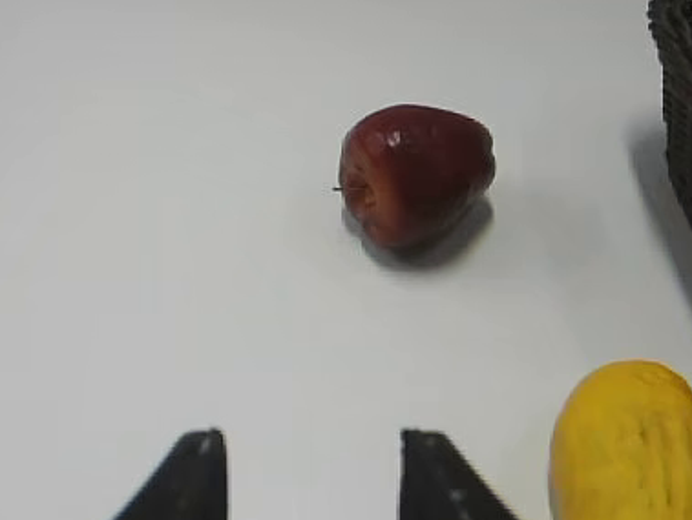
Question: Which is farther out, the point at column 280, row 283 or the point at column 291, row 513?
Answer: The point at column 280, row 283

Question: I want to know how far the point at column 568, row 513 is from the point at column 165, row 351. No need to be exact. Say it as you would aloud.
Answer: Nineteen centimetres

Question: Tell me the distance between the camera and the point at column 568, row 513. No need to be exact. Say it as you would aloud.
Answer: Thirty-three centimetres

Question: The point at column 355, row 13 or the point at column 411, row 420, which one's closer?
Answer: The point at column 411, row 420

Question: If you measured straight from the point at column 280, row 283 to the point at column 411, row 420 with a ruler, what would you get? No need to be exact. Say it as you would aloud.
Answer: Ten centimetres

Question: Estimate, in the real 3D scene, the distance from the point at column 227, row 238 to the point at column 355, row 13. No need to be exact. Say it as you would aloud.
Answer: Twenty-two centimetres

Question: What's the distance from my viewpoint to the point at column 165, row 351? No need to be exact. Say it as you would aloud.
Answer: Forty-two centimetres

